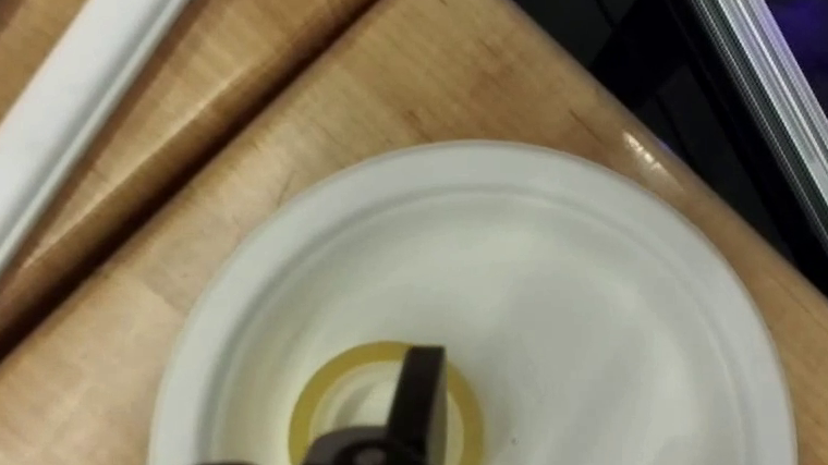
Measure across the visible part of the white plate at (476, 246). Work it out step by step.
Actual span ≈ 14.4 cm
Edge pixels: (200, 298), (786, 391)
Span in pixels = √((786 - 200)² + (391 - 298)²) = 593 px
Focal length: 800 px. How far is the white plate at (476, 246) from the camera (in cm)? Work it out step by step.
Distance = focal length × actual span / span in pixels = 800 × 14.4 / 593 = 19.4 cm
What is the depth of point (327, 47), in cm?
22.6
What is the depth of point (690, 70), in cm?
51.6
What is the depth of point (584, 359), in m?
0.209
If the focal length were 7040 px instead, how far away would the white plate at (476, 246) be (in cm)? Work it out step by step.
Distance = focal length × actual span / span in pixels = 7040 × 14.4 / 593 = 171.0 cm
